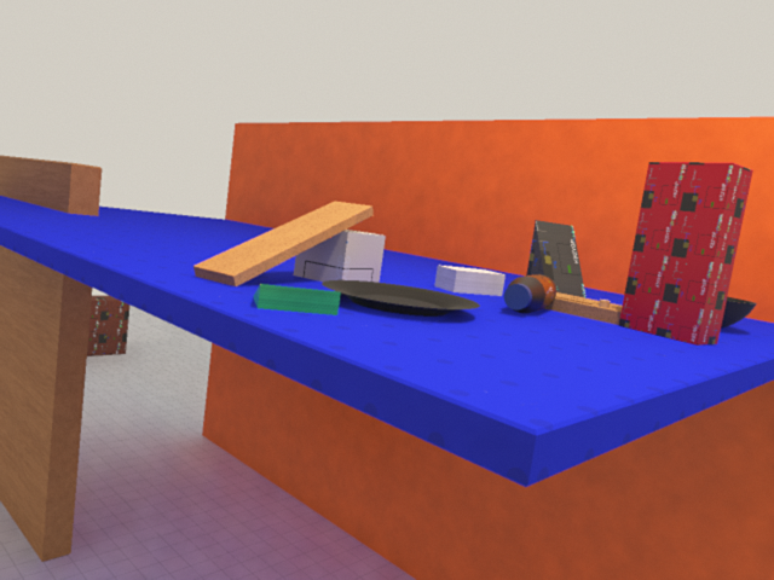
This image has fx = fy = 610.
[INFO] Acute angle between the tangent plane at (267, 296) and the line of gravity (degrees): 0
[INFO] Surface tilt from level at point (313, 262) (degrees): 90
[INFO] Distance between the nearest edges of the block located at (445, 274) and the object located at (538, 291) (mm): 79
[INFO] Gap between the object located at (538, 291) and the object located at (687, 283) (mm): 85
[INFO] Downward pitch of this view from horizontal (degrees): 7
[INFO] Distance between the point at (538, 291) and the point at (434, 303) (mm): 133
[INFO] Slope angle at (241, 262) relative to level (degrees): 22
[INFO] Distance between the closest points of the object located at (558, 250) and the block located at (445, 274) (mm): 87
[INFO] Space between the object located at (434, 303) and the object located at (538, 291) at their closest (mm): 48
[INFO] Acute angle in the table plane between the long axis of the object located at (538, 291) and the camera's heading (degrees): 25
